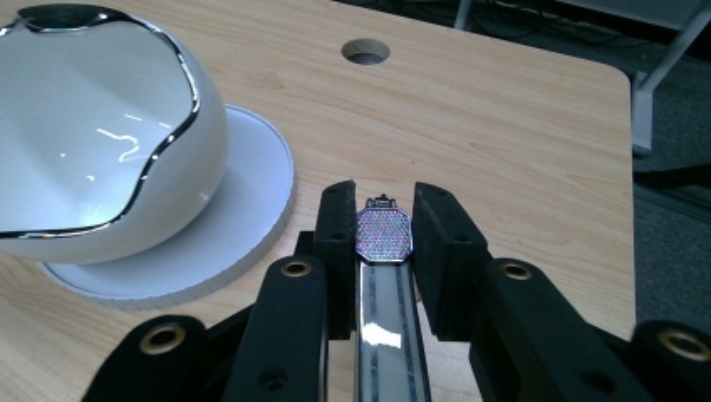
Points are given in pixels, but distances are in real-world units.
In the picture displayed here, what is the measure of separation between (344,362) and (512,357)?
0.492 ft

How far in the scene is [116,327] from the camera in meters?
0.201

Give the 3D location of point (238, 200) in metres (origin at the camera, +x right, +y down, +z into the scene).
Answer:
(-0.076, 0.000, 0.238)

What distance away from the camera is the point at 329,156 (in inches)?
11.05

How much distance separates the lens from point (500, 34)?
5.322 ft

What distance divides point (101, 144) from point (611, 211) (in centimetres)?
30.8

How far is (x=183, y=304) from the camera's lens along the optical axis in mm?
208

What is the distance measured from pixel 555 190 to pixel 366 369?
246mm

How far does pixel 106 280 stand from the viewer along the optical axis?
0.667ft

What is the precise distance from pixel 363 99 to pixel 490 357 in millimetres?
282

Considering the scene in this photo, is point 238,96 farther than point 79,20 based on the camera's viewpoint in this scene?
Yes

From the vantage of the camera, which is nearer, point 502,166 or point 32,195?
point 32,195

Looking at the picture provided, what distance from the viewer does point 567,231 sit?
0.244 metres

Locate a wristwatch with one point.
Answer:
(383, 231)

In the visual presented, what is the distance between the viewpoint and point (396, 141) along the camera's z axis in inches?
11.51

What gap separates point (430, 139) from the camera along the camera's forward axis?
0.965 feet

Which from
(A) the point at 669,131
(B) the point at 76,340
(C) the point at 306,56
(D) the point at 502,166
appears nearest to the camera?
(B) the point at 76,340

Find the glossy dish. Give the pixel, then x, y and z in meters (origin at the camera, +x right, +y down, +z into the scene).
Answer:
(91, 141), at (-0.113, -0.026, 0.156)

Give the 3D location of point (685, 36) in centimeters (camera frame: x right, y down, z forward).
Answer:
(110.0, -55.0, 121.0)
